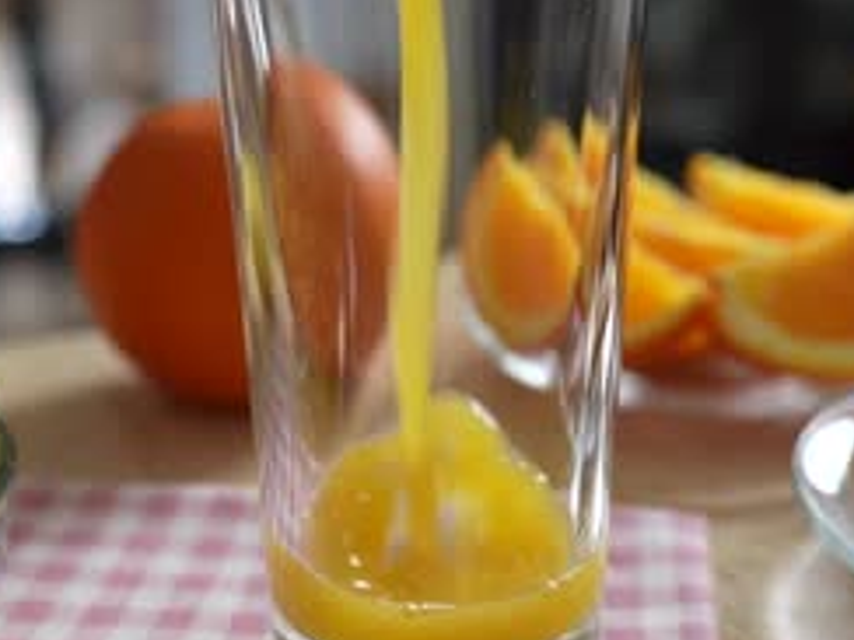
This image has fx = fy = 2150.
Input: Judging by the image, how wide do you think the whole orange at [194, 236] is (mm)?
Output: about 83 mm
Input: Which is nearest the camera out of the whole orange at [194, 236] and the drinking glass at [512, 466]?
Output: the drinking glass
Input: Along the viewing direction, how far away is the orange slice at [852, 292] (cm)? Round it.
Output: about 53 cm
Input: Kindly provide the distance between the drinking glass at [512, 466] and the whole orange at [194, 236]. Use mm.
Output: about 156 mm
